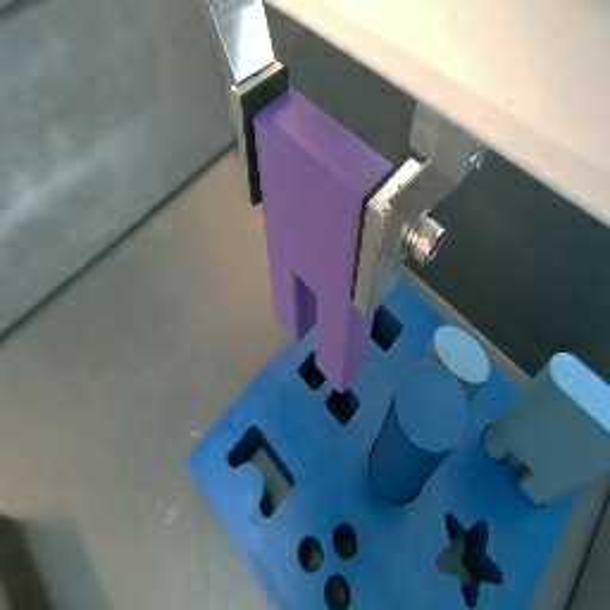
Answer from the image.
The z-distance from the camera to the surface at [587, 389] is 0.207 metres.
Comparing how far the surface at [206, 156] and the surface at [468, 525] are from the camera, the farther is the surface at [206, 156].
A straight line from the surface at [208, 41] to the surface at [206, 156] would be 0.117 metres long.
Of the surface at [411, 584] and the surface at [208, 41], the one farther from the camera is the surface at [208, 41].
Measured from the camera, the closer of the surface at [313, 284] and the surface at [251, 322] is the surface at [313, 284].
